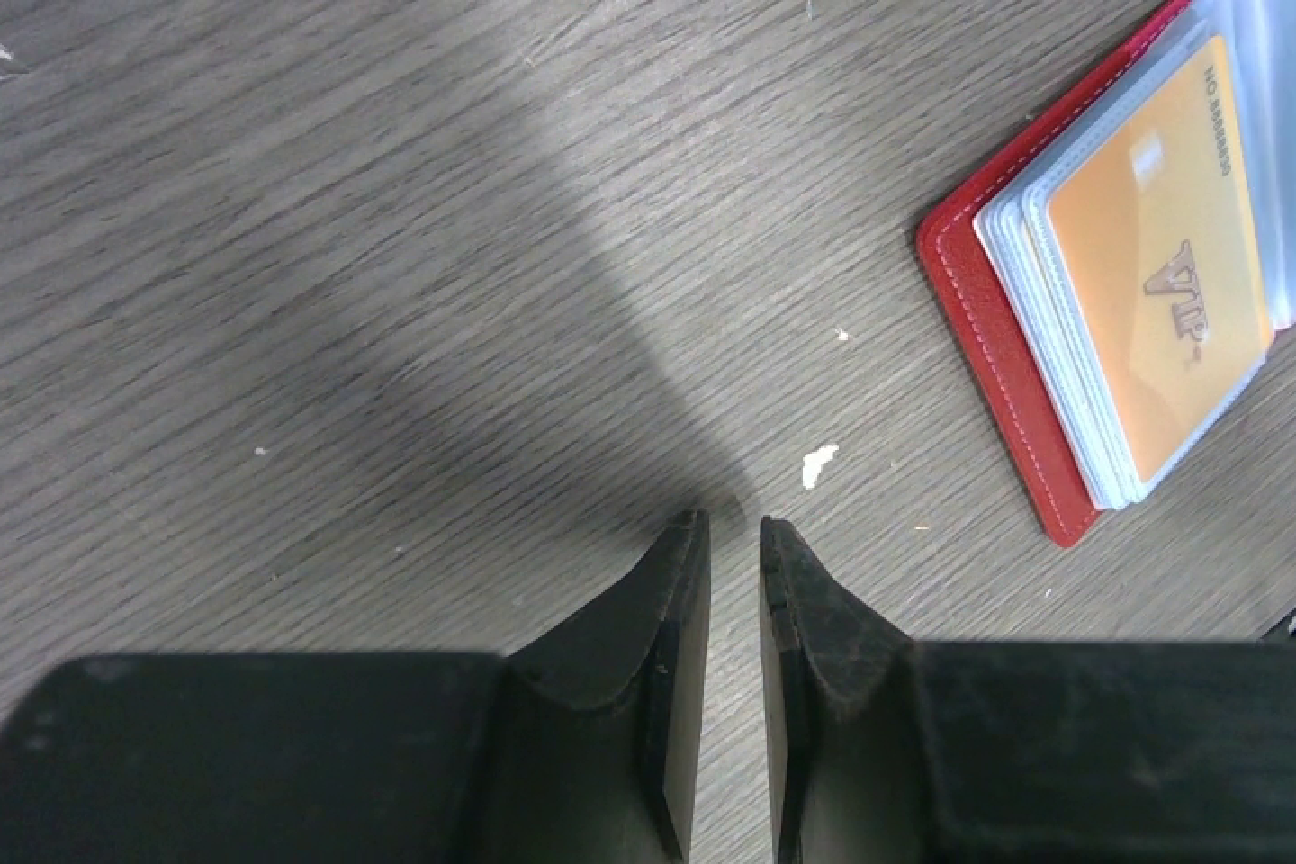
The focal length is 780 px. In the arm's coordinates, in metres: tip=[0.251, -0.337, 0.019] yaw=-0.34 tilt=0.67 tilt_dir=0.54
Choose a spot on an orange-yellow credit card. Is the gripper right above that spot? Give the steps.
Orange-yellow credit card: pixel (1149, 211)
Where the gripper would land: (716, 518)
Offset right in the image ~ 0.089 m
Offset up in the image ~ 0.056 m
Image right, in the arm's axes = (cos(yaw), sin(yaw)) = (cos(-0.34), sin(-0.34)) = (0.943, -0.333)
Image up, in the arm's axes = (-sin(yaw), cos(yaw)) = (0.333, 0.943)
Move = offset right * image right + offset up * image up = 0.089 * (0.943, -0.333) + 0.056 * (0.333, 0.943) = (0.103, 0.023) m
New position = tip + move = (0.251, -0.337) + (0.103, 0.023) = (0.354, -0.314) m
Distance to move = sqrt(0.103**2 + 0.023**2) = 0.106 m
Lined up (within 0.02 m)? 0.106 >= 0.02, so no
